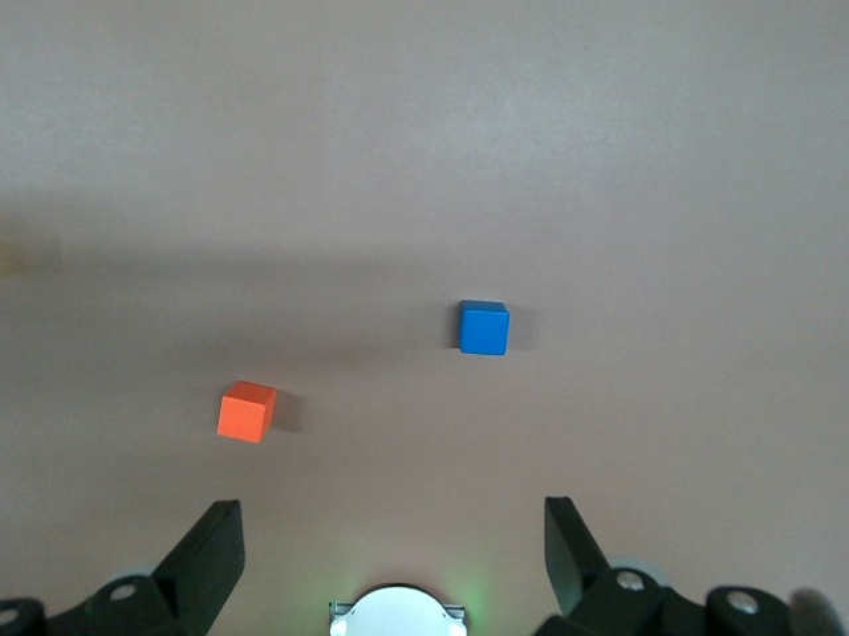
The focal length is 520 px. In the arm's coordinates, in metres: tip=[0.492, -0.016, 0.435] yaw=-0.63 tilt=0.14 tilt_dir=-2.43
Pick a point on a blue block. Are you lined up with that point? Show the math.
Blue block: pixel (484, 321)
Going straight down, the gripper lands at: (426, 278)
Error right in the picture ≈ 0.063 m
Error up in the picture ≈ -0.038 m
Picture right, in the arm's axes = (cos(yaw), sin(yaw)) = (cos(-0.63), sin(-0.63)) = (0.808, -0.589)
Picture up, in the arm's axes = (-sin(yaw), cos(yaw)) = (0.589, 0.808)
Move = error right · picture right + error up · picture up = 0.063 · (0.808, -0.589) + (-0.038) · (0.589, 0.808) = (0.029, -0.068) m
Target = tip + move = (0.492, -0.016) + (0.029, -0.068) = (0.521, -0.084) m
Length of the move = √(0.029² + (-0.068)²) = 0.074 m
Lined up (within 0.02 m)? 0.074 ≥ 0.02, so no
